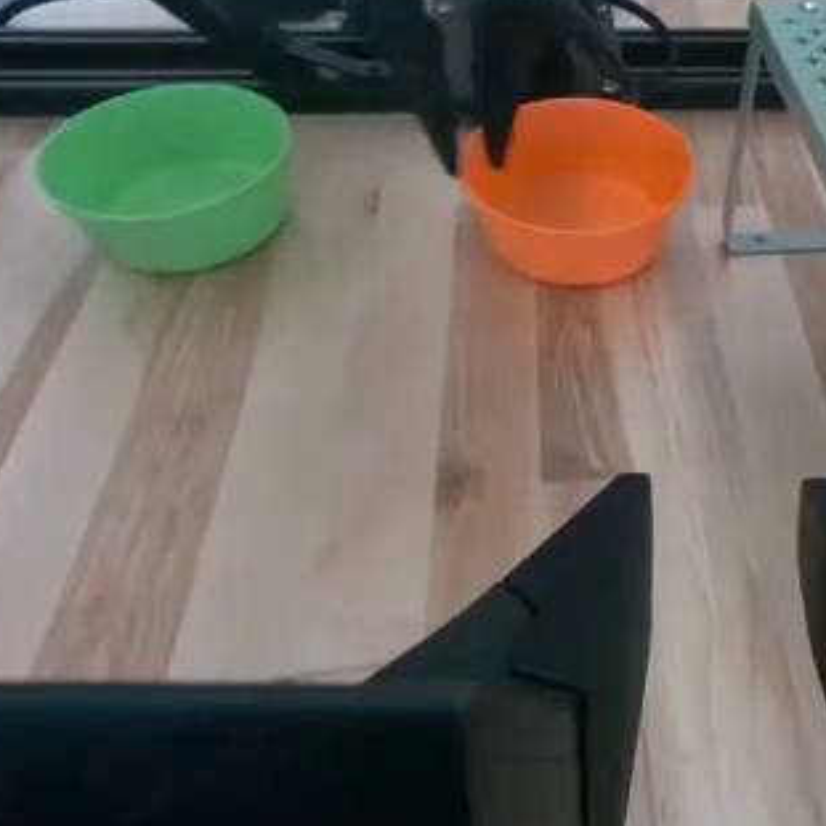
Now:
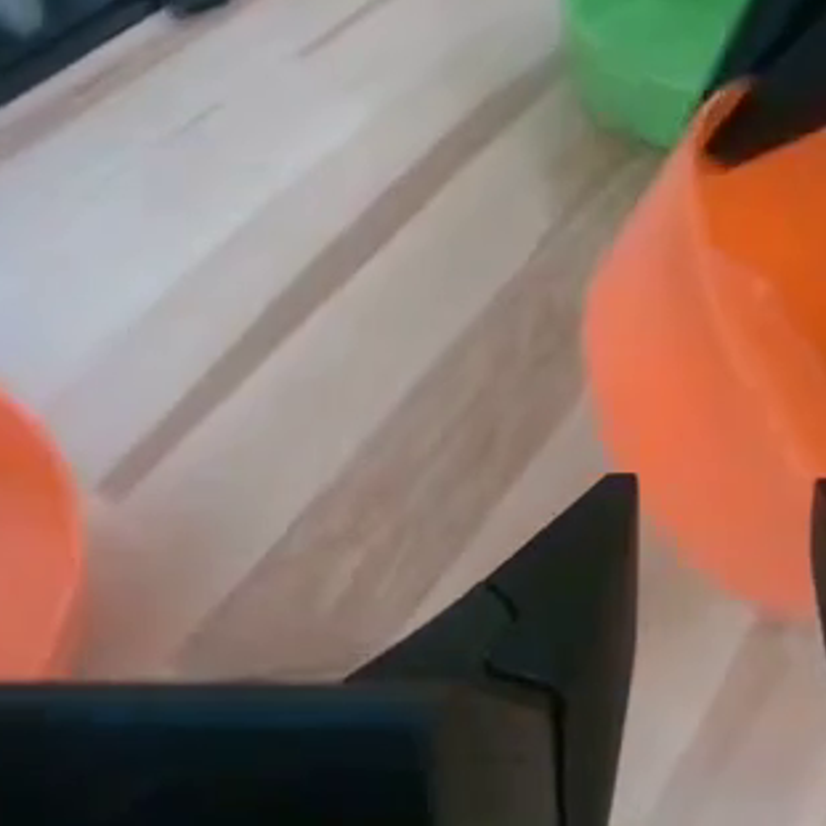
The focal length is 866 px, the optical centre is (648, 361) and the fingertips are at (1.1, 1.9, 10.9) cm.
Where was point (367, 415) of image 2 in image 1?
[61, 558]
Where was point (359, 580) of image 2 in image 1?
[114, 663]
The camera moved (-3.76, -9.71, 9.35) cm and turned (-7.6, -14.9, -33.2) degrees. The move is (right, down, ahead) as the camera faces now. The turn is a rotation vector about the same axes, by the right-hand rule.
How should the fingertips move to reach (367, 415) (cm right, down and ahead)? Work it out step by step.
In image 1: (61, 558)
Lens distortion: small
Corrected for the turn = (61, 558) rotated by (7.6, 14.9, 33.2) degrees = (356, 180)
Disparity in y = 180 − 415 = -235 px
Pixels from centre = 180 − 361 = -181 px
Depth = (focal length × move down − pixels from centre × move ahead) ÷ disparity = (866 × (-9.71) − (-181) × 9.35) ÷ (-235) = (-8408.86 − (-1692.35)) ÷ (-235) = -6716.51 ÷ (-235) = 28.6 cm
Right of the camera = (x − centre x) × depth ÷ focal length = (367 − 648) × 28.6 ÷ 866 = -9.3 cm
Down from the camera = (y − centre y) × depth ÷ focal length = (415 − 361) × 28.6 ÷ 866 = 1.8 cm
From the fingertips = (right, down, depth) − fingertips = (-9.3, 1.8, 28.6) − (1.1, 1.9, 10.9) = (-10.4, -0.1, 17.7) cm
Between the fingers? no
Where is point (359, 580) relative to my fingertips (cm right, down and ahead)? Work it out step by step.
In image 1: (114, 663)
Lens distortion: small
Corrected for the turn = (114, 663) rotated by (7.6, 14.9, 33.2) degrees = (348, 283)
Disparity in y = 283 − 580 = -297 px
Pixels from centre = 283 − 361 = -78 px
Depth = (focal length × move down − pixels from centre × move ahead) ÷ disparity = (866 × (-9.71) − (-78) × 9.35) ÷ (-297) = (-8408.86 − (-729.3)) ÷ (-297) = -7679.56 ÷ (-297) = 25.9 cm
Right of the camera = (x − centre x) × depth ÷ focal length = (359 − 648) × 25.9 ÷ 866 = -8.6 cm
Down from the camera = (y − centre y) × depth ÷ focal length = (580 − 361) × 25.9 ÷ 866 = 6.5 cm
From the fingertips = (right, down, depth) − fingertips = (-8.6, 6.5, 25.9) − (1.1, 1.9, 10.9) = (-9.7, 4.6, 15.0) cm
Between the fingers? no
